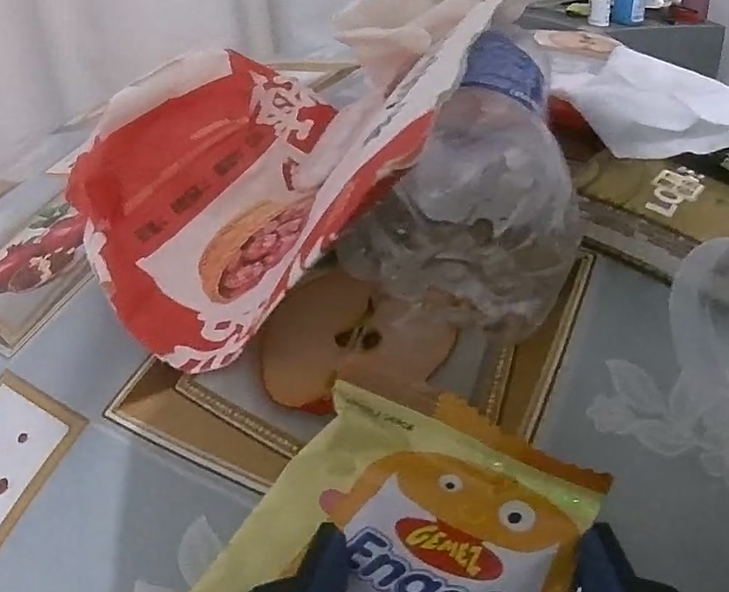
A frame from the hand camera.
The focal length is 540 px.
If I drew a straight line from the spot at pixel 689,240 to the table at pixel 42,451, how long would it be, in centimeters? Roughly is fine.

23 cm

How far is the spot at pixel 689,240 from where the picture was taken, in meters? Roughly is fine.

0.16 m

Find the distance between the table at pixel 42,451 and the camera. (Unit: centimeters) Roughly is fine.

16 cm

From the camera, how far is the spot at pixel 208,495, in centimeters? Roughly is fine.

14 cm

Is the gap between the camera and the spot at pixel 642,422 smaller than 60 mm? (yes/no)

no

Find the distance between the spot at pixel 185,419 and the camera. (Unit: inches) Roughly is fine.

6 in

